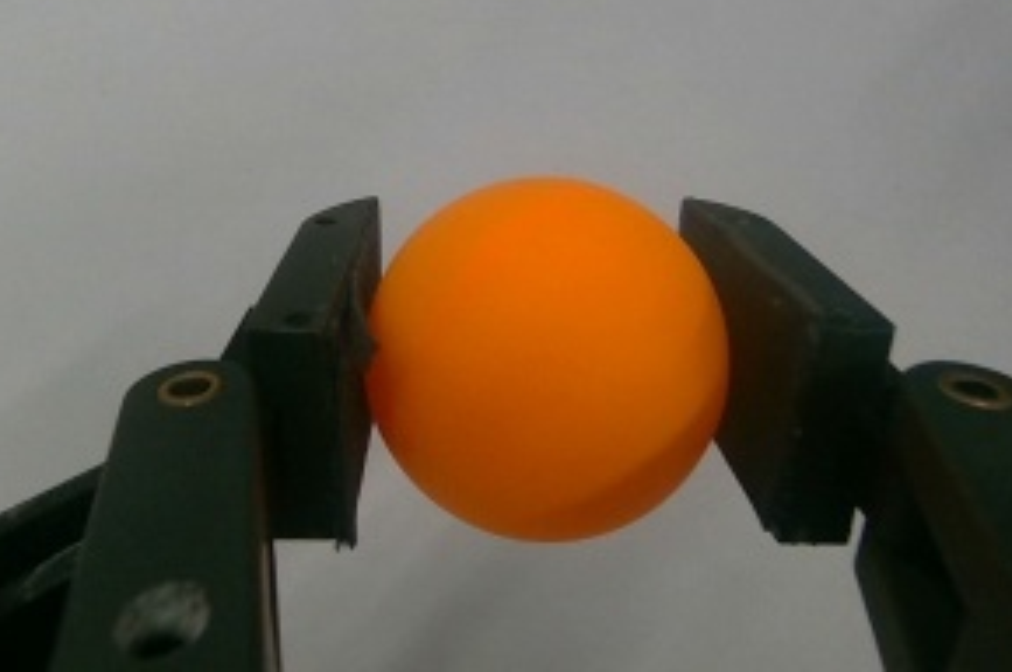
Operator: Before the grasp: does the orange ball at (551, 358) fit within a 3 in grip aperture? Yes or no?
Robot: yes
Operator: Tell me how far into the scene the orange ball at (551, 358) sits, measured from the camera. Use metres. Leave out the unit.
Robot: 0.081
